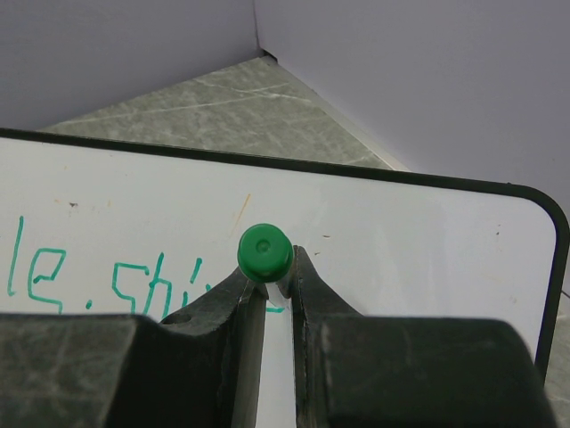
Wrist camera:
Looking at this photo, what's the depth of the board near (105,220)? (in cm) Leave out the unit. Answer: 20.9
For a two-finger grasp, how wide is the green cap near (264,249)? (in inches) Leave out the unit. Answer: 0.6
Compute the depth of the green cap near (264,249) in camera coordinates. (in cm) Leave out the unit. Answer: 9.6
